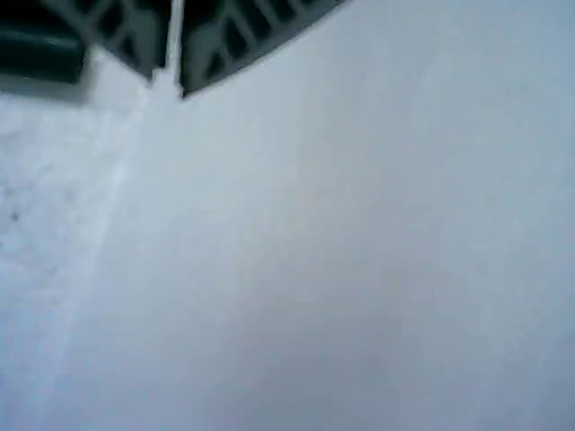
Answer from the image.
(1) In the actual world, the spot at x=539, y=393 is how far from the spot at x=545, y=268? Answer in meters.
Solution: 0.088 m
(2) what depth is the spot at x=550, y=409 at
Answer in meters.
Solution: 0.279 m
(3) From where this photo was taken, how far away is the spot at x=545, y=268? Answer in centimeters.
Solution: 26.8 cm
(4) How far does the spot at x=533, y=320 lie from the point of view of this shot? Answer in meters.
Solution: 0.272 m
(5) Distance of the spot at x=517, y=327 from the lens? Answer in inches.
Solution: 10.7 in
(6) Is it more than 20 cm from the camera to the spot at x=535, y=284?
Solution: yes
